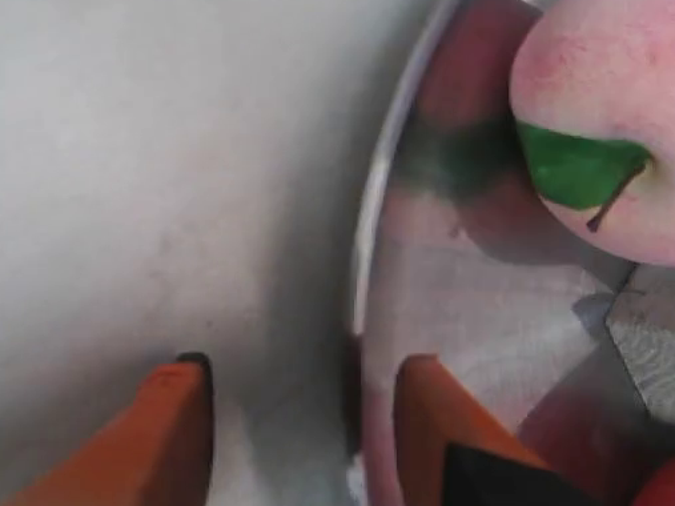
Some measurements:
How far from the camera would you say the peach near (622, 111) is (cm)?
The camera is 12 cm from the peach near (622, 111).
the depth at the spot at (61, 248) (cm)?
11 cm or so.
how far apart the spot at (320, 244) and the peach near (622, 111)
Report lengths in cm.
6 cm
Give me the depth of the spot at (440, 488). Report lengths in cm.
Depth: 9 cm.
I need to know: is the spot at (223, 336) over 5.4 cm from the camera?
Yes.
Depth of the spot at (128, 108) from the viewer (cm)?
Roughly 11 cm.
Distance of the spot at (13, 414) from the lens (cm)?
I'd say 10 cm.
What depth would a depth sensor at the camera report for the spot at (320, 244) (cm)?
Maybe 14 cm.
